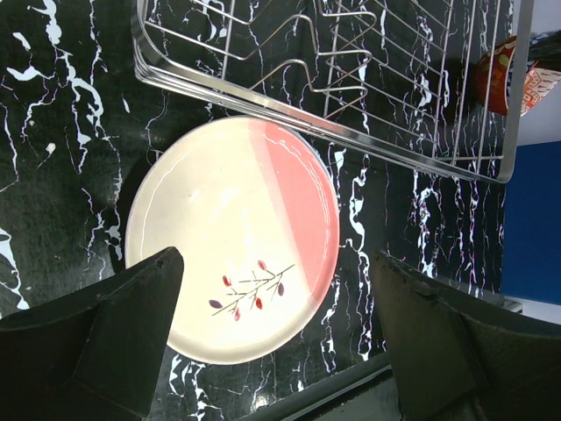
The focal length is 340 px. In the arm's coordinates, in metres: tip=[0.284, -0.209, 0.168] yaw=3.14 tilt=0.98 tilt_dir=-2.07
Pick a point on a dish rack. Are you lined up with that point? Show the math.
Dish rack: at (347, 76)
Where the gripper would land if lowered straight down: (174, 230)
Offset right in the picture ~ 0.199 m
Offset up in the picture ~ 0.161 m
Picture right, in the arm's axes = (cos(yaw), sin(yaw)) = (cos(3.14), sin(3.14)) = (-1.000, 0.002)
Picture up, in the arm's axes = (-sin(yaw), cos(yaw)) = (-0.002, -1.000)
Move = offset right * picture right + offset up * picture up = 0.199 * (-1.000, 0.002) + 0.161 * (-0.002, -1.000) = (-0.199, -0.161) m
Goal = tip + move = (0.284, -0.209) + (-0.199, -0.161) = (0.085, -0.370) m
Length of the move = sqrt((-0.199)**2 + (-0.161)**2) = 0.256 m
Lined up (within 0.02 m)? 0.256 >= 0.02, so no
